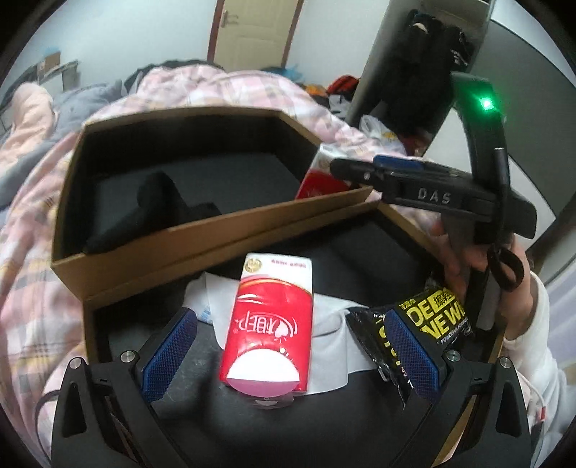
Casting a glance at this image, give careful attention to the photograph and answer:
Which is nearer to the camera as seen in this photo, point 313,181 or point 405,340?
point 405,340

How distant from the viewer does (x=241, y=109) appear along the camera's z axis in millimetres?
284

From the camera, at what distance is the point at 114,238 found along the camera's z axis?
3.52 inches

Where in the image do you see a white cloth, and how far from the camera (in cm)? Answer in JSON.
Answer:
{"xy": [331, 342], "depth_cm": 14.4}

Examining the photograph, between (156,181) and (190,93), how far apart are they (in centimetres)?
32.0

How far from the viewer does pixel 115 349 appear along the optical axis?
0.114m

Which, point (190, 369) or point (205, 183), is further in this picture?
point (205, 183)

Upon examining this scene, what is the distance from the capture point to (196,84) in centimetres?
37.9

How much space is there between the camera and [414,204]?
0.117 metres

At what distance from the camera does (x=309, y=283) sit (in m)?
0.154

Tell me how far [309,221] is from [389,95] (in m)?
1.296

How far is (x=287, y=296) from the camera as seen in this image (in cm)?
14.2

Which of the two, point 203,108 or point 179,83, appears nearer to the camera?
point 203,108

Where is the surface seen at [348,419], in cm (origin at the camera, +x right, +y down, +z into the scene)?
(4.2, 12.8, 11.9)

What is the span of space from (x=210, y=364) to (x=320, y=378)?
7.7cm

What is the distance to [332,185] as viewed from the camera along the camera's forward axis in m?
0.242

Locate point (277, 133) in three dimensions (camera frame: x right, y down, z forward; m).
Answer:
(-0.023, -0.188, 0.348)

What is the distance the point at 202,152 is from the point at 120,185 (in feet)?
0.446
